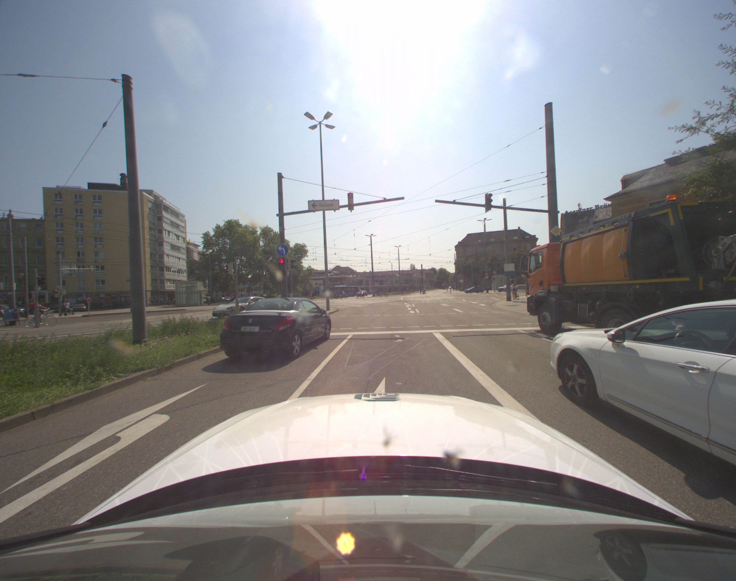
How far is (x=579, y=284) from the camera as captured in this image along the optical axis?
7.46 meters

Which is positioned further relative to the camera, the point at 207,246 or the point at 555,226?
the point at 207,246

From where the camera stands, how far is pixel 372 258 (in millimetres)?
62067

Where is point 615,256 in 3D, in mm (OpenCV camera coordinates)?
(5469, -732, 6220)

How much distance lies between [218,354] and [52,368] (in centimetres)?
270

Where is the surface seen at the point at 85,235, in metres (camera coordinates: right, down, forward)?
(-54.85, -10.12, 52.58)

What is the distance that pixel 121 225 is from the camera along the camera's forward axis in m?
54.0

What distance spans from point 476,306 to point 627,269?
17281mm

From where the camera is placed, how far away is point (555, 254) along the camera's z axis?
357 inches

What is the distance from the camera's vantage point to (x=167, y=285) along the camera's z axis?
61.2 meters

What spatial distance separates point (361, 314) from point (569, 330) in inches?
578

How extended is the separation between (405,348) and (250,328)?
369cm

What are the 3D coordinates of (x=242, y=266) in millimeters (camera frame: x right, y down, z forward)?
(-32977, -5665, 69751)

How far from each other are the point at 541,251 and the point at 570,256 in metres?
1.59

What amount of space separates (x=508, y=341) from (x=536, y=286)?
123 inches

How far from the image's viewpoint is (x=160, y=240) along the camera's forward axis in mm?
59558

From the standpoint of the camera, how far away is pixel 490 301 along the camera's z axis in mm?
28708

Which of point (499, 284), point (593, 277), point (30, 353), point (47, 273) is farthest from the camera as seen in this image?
point (499, 284)

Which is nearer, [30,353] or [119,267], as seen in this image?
[30,353]

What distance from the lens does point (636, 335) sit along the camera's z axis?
2.95 m

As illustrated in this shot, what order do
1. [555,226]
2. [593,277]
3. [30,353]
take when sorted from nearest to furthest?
[30,353]
[593,277]
[555,226]

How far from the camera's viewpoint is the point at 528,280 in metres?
10.4
